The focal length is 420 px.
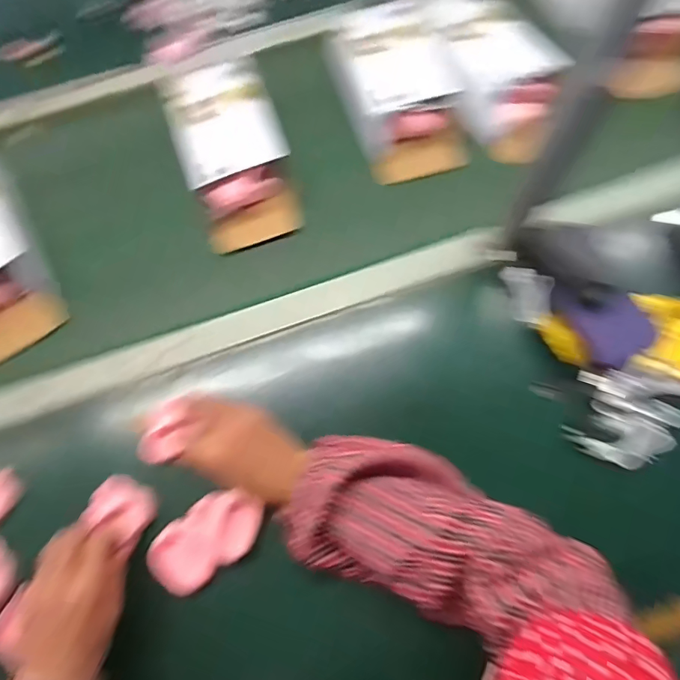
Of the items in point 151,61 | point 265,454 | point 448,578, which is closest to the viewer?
point 448,578

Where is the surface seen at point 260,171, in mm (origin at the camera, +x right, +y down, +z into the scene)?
(-94, -199, 496)

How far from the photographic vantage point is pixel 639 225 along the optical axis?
0.492 metres

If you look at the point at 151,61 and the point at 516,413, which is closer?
the point at 151,61

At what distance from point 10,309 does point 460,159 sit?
0.582m

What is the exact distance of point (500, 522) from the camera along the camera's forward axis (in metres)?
0.333

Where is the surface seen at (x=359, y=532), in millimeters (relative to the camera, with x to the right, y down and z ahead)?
(17, 168, 366)

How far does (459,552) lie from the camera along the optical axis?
327mm

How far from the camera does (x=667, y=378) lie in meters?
0.417

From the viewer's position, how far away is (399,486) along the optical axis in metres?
0.384

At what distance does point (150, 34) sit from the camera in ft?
1.936

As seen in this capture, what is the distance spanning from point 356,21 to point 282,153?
226 millimetres

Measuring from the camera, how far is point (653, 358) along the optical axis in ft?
1.434

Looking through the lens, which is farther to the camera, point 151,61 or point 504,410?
point 504,410

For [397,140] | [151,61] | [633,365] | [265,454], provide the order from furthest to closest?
1. [151,61]
2. [397,140]
3. [633,365]
4. [265,454]

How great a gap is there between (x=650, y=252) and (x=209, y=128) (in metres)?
0.548

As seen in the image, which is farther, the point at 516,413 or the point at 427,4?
the point at 516,413

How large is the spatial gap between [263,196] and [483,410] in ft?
1.855

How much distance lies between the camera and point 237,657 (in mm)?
420

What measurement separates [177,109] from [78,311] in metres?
0.308

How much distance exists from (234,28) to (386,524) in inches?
27.87

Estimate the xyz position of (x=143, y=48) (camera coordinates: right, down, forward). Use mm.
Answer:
(-281, -417, 602)

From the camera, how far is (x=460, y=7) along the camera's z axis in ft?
1.752
